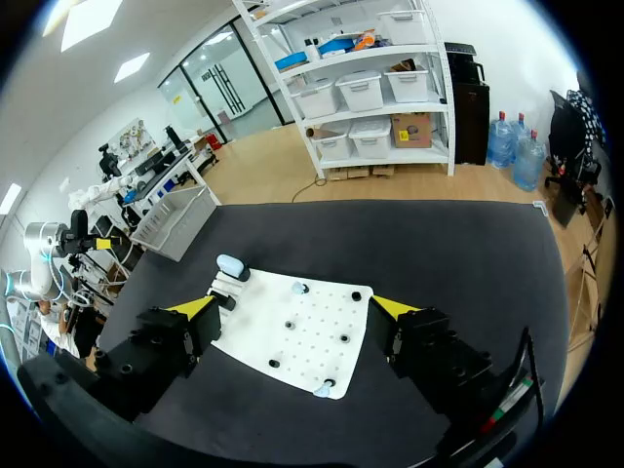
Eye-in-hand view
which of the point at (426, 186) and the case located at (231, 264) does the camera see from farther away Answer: The point at (426, 186), I'd say.
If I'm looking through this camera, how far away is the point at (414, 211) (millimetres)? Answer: It's 326 millimetres away.
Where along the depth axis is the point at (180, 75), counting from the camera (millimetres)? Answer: Close to 3068 millimetres.
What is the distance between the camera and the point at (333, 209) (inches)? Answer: Roughly 16.1 inches from the viewpoint.
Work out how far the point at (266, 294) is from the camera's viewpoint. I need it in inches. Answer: About 12.6 inches from the camera.
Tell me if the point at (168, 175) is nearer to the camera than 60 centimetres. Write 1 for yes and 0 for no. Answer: 0
